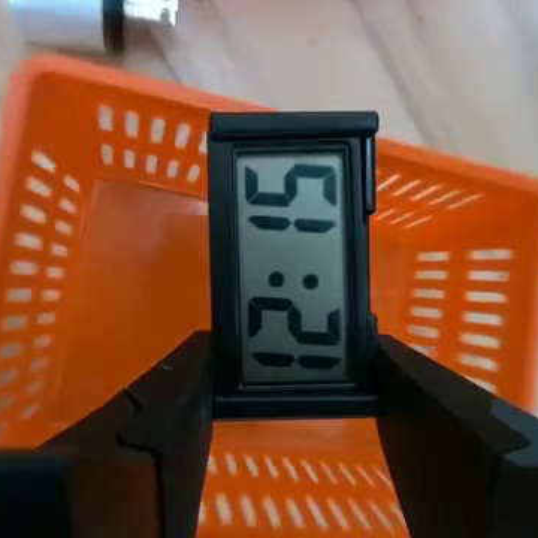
**Question:** Looking at this photo, what's the depth of the small black digital clock at (290, 262)? Report lengths in inches. Answer in a sentence.
**Answer:** That's 3.8 in.

**Question:** Does the small black digital clock at (290, 262) fit in 3 in of space side to side?
**Answer:** Yes

**Question:** What's the depth to the orange basket at (67, 299)? Report lengths in inches. Tell me briefly.
**Answer:** Close to 6.3 in.

**Question:** Measure longest side of the small black digital clock at (290, 262). Report lengths in inches. Tell me briefly.
**Answer:** 2.3 in, roughly.

